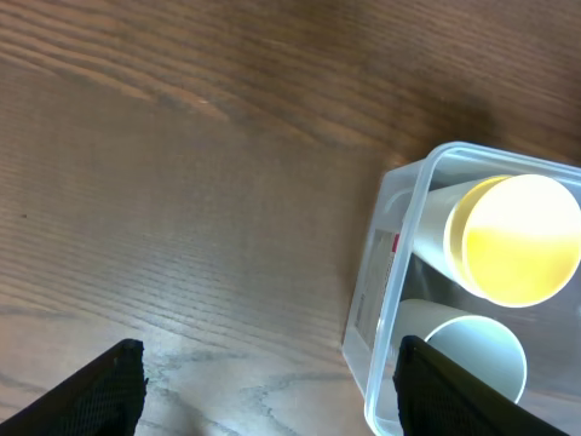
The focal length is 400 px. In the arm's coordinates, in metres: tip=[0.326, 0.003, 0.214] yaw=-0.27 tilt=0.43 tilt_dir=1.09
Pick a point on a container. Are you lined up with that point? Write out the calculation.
Container: pixel (580, 332)
Going straight down, the gripper lands at: (235, 249)
Offset right in the image ≈ 0.308 m
Offset up in the image ≈ -0.075 m
Image right, in the arm's axes = (cos(yaw), sin(yaw)) = (cos(-0.27), sin(-0.27)) = (0.964, -0.267)
Image up, in the arm's axes = (-sin(yaw), cos(yaw)) = (0.267, 0.964)
Move = offset right × image right + offset up × image up = 0.308 × (0.964, -0.267) + (-0.075) × (0.267, 0.964) = (0.277, -0.155) m
New position = tip + move = (0.326, 0.003) + (0.277, -0.155) = (0.603, -0.152) m
Distance to move = √(0.277² + (-0.155)²) = 0.317 m
Lined up (within 0.02 m)? 0.317 ≥ 0.02, so no
